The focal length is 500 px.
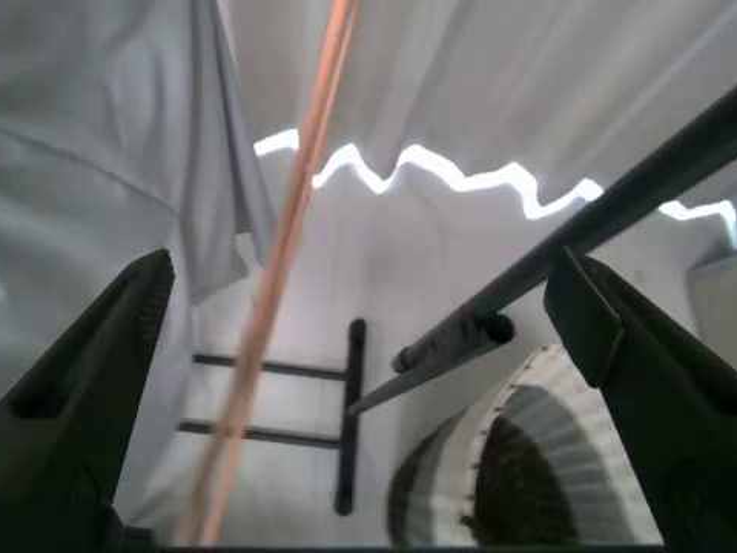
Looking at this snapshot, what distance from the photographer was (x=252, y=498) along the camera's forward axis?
100.0cm

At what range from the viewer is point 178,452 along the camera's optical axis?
0.988m

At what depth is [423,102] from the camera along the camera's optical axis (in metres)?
1.098

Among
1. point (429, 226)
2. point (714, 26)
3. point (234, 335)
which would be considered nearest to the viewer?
point (714, 26)

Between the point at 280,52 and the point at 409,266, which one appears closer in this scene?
the point at 280,52

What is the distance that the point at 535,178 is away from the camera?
139.4 centimetres

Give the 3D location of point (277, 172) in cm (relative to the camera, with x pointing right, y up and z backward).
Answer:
(-24.0, 26.7, -126.1)

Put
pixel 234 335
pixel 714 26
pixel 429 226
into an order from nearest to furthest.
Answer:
pixel 714 26 → pixel 234 335 → pixel 429 226

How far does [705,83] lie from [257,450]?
1.158 metres

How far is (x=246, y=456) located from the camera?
102.3 centimetres

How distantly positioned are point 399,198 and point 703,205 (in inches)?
33.79

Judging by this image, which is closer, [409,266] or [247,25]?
[247,25]

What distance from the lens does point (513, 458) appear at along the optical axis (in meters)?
1.012

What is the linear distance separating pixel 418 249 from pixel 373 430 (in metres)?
0.470

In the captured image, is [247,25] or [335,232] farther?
[335,232]

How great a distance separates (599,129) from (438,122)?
0.364 metres

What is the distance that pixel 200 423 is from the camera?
101.3 centimetres

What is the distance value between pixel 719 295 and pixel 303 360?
1.147 metres

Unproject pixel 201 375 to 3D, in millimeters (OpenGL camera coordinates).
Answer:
(-366, -216, -1050)

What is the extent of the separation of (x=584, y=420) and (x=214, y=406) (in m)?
0.725

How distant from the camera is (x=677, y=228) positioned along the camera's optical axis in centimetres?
154.8

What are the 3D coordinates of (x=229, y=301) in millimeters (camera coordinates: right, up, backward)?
(-326, -59, -1126)

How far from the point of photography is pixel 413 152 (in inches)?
50.70
